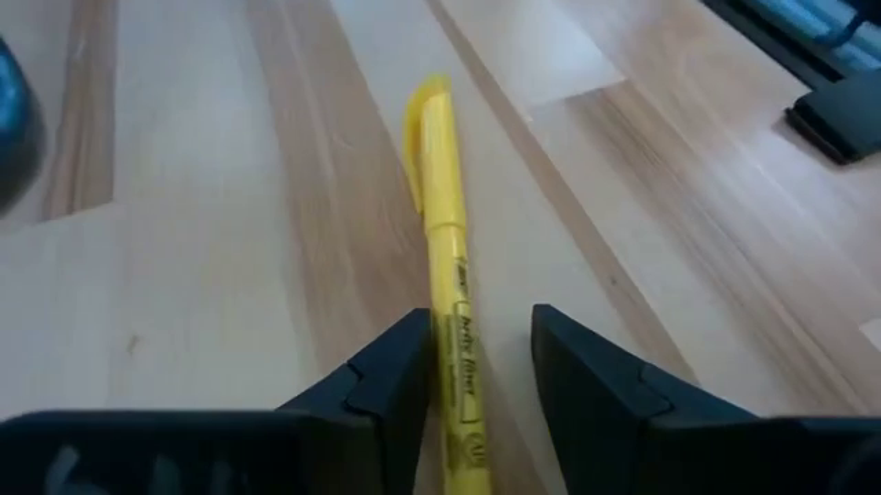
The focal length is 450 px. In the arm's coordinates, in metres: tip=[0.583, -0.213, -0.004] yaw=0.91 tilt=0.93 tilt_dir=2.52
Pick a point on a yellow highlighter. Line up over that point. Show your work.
Yellow highlighter: pixel (448, 275)
Where the gripper would land: (485, 329)
Offset right in the image ≈ -0.008 m
Offset up in the image ≈ 0.005 m
Image right, in the arm's axes = (cos(yaw), sin(yaw)) = (cos(0.91), sin(0.91)) = (0.614, 0.790)
Image up, in the arm's axes = (-sin(yaw), cos(yaw)) = (-0.790, 0.614)
Move = offset right × image right + offset up × image up = -0.008 × (0.614, 0.790) + 0.005 × (-0.790, 0.614) = (-0.009, -0.003) m
Goal = tip + move = (0.583, -0.213) + (-0.009, -0.003) = (0.574, -0.216) m
Length of the move = √((-0.009)² + (-0.003)²) = 0.009 m
Already lined up (within 0.02 m)? 0.009 < 0.02, so yes
